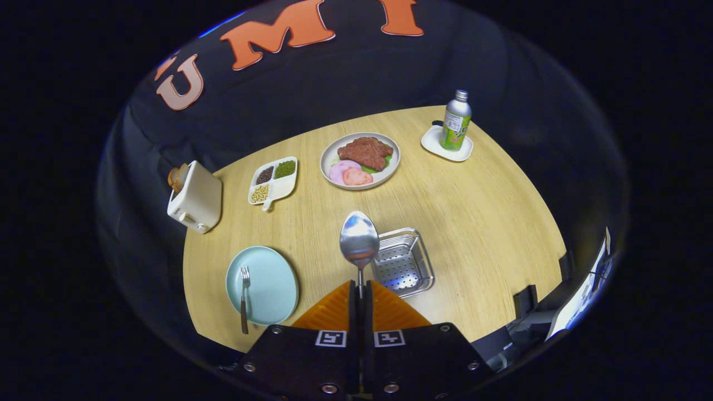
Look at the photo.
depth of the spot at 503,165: 38.3 centimetres
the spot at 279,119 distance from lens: 58.5 centimetres
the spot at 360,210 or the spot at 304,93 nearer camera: the spot at 360,210
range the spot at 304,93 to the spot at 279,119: 16.1 centimetres
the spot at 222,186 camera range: 55.5 centimetres
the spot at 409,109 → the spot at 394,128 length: 17.6 centimetres
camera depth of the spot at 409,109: 59.0 centimetres
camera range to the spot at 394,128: 53.0 centimetres
